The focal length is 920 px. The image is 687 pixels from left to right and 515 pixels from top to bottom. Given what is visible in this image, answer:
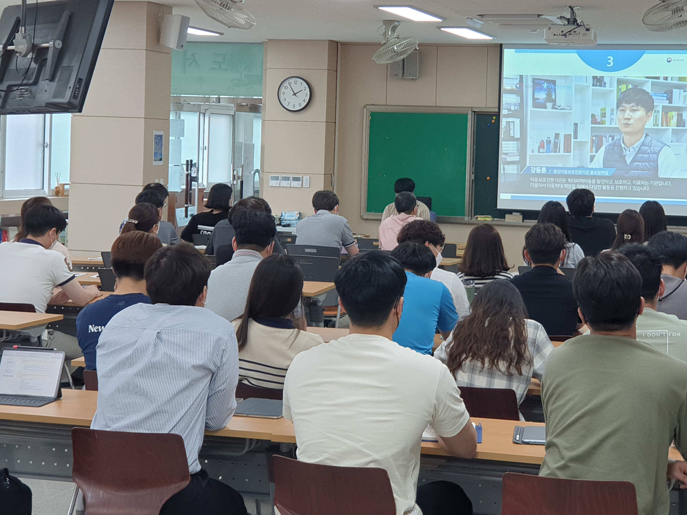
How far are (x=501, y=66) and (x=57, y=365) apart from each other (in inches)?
329

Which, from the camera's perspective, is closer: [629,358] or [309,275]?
[629,358]

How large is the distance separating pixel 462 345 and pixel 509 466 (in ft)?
2.21

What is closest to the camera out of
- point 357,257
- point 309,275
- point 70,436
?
point 357,257

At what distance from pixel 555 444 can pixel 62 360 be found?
1.73 meters

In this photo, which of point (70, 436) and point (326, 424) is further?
point (70, 436)

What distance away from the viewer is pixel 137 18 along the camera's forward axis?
8.74m

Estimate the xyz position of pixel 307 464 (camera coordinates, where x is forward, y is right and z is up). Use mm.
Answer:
(2287, -88, -514)

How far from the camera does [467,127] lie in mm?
10829

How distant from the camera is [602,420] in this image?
2.15 m

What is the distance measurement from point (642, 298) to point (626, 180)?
849 cm

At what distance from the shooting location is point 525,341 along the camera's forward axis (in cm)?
328

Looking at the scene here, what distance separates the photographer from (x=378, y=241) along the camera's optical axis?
9.45 meters

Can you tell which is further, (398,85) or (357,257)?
(398,85)

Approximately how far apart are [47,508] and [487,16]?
609 centimetres

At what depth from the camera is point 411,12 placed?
855 cm

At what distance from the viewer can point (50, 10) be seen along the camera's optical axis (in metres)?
5.71

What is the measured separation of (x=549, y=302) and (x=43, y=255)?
2843mm

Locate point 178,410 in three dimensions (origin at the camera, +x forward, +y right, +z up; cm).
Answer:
(265, -47, -44)

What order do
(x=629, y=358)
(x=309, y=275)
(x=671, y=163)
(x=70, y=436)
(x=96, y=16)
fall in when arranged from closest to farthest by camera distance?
(x=629, y=358)
(x=70, y=436)
(x=96, y=16)
(x=309, y=275)
(x=671, y=163)

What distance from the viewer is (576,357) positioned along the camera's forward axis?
7.31 feet

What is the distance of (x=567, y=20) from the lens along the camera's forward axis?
8375 millimetres

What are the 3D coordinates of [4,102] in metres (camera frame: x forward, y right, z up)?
(5.77, -2.07, 0.95)
